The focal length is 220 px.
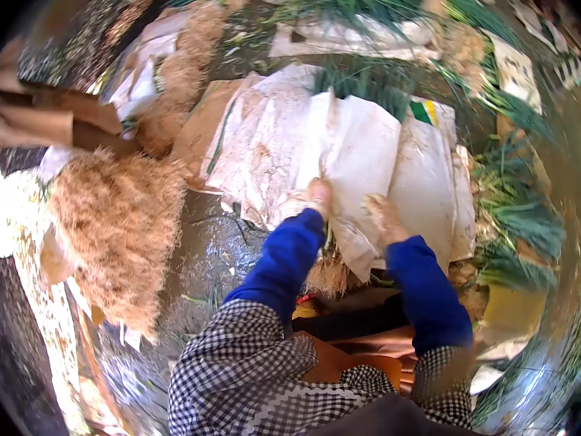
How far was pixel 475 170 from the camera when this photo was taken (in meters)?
0.578

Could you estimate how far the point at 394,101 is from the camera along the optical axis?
2.172 feet

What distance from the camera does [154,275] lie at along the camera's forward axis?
89.0cm

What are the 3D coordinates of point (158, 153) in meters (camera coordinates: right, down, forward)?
(-0.632, -0.307, 0.894)

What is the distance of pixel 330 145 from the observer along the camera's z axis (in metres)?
0.594

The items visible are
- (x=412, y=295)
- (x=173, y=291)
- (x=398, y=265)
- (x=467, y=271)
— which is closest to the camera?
(x=412, y=295)

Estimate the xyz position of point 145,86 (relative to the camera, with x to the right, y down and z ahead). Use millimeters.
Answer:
(-801, -717, 864)

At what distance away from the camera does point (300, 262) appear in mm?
425

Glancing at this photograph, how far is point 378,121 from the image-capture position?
2.072 feet

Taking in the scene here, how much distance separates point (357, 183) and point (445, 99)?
68.6 cm

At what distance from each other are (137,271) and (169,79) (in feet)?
3.096

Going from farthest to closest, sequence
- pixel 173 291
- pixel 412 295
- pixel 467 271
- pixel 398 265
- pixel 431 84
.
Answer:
pixel 173 291 > pixel 431 84 > pixel 467 271 > pixel 398 265 > pixel 412 295

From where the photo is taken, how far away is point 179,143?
3.013 feet

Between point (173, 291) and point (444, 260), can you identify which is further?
point (173, 291)

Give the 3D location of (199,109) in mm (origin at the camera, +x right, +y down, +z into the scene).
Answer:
(-460, -543, 955)

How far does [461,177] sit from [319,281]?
2.004ft

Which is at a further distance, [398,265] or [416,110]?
[416,110]

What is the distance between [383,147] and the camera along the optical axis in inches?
25.11

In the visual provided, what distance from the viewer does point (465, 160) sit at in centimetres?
55.2

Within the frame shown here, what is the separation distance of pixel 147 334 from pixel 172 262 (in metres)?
0.522

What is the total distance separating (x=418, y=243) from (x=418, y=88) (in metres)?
0.753

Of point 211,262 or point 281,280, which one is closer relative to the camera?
point 281,280

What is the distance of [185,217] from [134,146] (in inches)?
18.28
